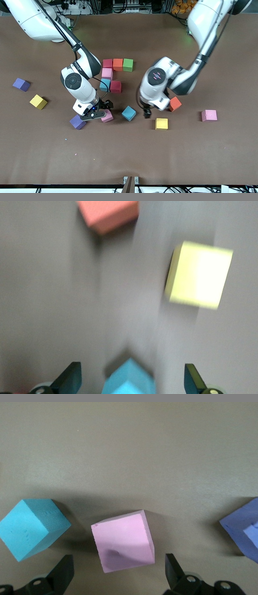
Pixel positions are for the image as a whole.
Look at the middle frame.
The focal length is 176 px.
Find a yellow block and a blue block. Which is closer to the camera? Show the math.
Yellow block: pixel (199, 275), depth: about 20.5 cm
Blue block: pixel (128, 388), depth: about 23.8 cm
Compare the depths: 20.5 < 23.8
Answer: yellow block
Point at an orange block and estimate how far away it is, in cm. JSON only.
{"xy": [108, 212], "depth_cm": 19.1}
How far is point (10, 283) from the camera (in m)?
0.26
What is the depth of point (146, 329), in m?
0.28
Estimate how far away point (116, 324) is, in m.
0.28
